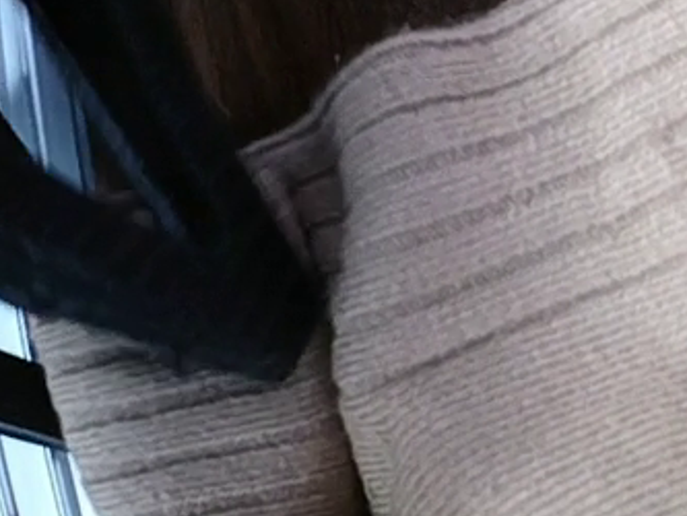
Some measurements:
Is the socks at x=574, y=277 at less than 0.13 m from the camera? Yes.
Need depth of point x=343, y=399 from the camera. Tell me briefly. 0.080 m.
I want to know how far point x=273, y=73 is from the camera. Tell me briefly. Estimated at 0.099 m.
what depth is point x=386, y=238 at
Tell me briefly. Roughly 0.079 m from the viewpoint.
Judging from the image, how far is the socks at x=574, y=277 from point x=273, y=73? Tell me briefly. Around 0.053 m, point to point.
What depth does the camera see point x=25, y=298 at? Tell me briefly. Looks like 0.062 m.
